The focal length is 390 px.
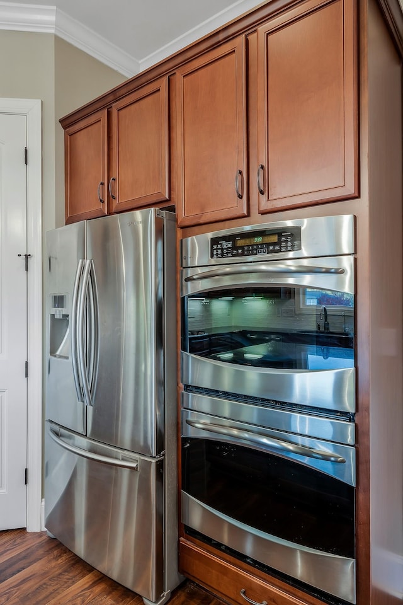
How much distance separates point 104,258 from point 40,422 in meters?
1.19

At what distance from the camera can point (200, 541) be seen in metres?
1.74

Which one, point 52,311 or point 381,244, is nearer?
point 381,244

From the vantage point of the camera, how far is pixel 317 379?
1354mm

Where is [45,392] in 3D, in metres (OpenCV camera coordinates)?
(-0.93, 0.53, 2.31)

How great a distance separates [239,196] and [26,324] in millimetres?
1570

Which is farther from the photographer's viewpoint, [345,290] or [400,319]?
[400,319]

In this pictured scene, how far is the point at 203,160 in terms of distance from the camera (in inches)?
67.2

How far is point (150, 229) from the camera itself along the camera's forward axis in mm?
1694

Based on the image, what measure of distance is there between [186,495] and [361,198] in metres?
1.45

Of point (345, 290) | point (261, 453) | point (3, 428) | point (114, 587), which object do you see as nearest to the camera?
point (345, 290)

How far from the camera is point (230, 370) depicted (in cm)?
159

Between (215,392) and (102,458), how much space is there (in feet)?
2.14

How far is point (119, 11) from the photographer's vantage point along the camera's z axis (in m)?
2.31

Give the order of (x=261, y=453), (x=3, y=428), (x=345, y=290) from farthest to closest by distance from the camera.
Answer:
(x=3, y=428)
(x=261, y=453)
(x=345, y=290)

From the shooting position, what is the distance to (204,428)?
1679mm

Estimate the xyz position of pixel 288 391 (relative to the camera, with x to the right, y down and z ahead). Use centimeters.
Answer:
(32, 33, 142)

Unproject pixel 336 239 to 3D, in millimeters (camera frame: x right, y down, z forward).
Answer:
(454, -213, 1309)

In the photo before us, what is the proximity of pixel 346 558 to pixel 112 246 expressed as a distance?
1529 millimetres

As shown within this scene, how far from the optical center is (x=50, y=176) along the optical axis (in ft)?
7.91

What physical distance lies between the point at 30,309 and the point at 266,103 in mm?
1771

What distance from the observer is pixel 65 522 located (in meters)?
2.06

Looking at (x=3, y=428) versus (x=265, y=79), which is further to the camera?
(x=3, y=428)
